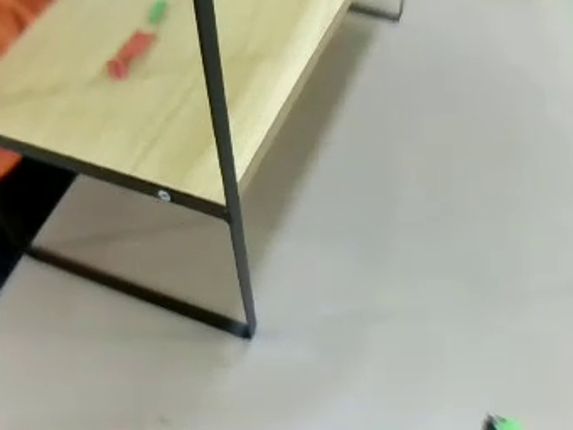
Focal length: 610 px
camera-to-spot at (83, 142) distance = 327 millimetres
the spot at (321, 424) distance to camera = 397 millimetres
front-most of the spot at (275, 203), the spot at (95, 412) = The spot at (95, 412)
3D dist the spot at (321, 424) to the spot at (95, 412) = 159 millimetres
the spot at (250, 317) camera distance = 406 millimetres
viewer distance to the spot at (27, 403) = 402 millimetres
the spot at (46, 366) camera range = 419 millimetres
